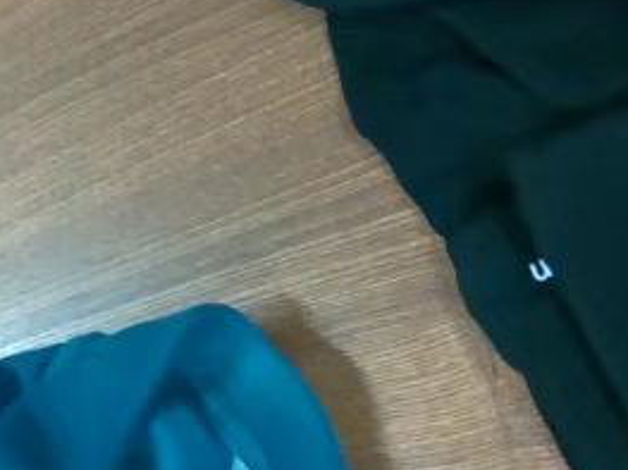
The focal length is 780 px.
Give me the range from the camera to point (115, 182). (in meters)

0.382 m

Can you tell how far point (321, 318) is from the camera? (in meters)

0.328 m

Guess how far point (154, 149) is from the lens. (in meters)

0.379 m

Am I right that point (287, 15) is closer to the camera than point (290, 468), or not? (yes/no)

No

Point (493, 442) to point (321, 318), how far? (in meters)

0.081 m

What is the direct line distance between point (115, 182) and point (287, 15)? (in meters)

0.116 m

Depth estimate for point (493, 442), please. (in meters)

0.295 m

